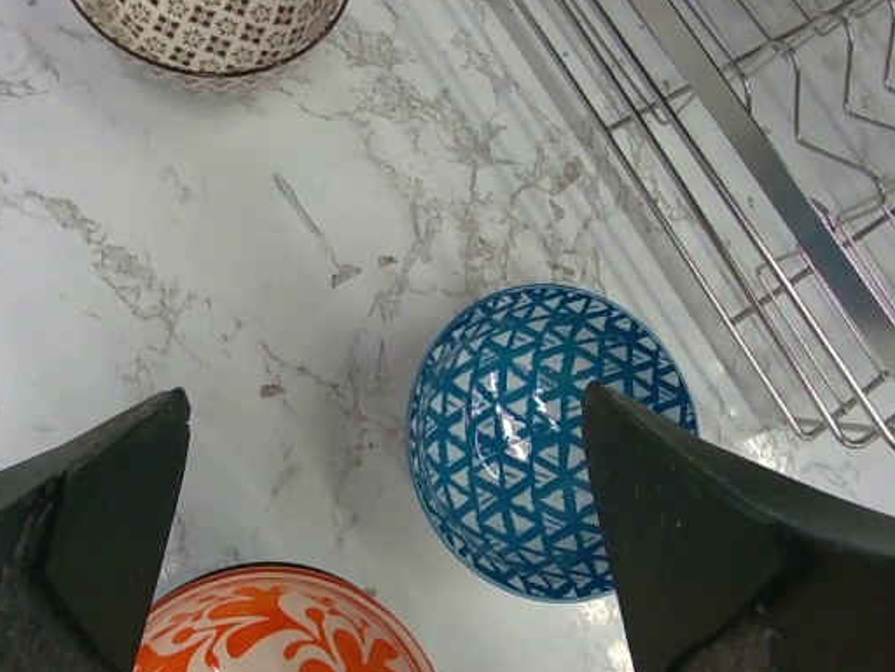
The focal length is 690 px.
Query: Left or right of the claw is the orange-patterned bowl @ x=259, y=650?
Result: left
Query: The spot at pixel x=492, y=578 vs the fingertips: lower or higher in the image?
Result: lower
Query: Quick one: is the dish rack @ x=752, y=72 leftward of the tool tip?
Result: no
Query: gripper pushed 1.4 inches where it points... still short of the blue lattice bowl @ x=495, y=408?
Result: yes
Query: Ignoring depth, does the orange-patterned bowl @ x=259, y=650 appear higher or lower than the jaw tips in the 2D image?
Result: lower
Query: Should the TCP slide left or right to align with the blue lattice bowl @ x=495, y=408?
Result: right
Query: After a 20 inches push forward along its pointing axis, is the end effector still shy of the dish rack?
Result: no
